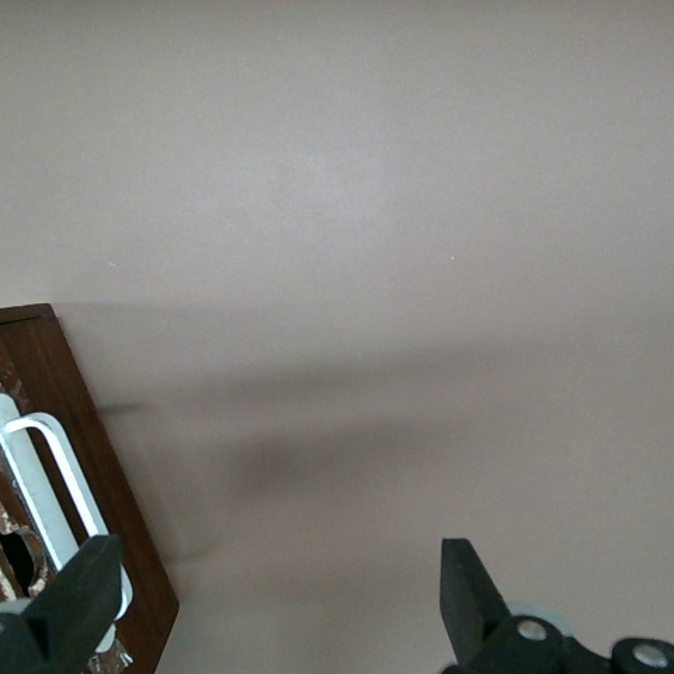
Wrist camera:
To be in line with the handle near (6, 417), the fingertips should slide 21.6 cm left.
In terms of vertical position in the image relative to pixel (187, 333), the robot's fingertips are further down.
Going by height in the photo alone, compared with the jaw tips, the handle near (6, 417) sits higher.
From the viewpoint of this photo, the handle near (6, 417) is 40.0 cm away.
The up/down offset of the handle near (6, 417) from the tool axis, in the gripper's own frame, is 4.1 cm down.
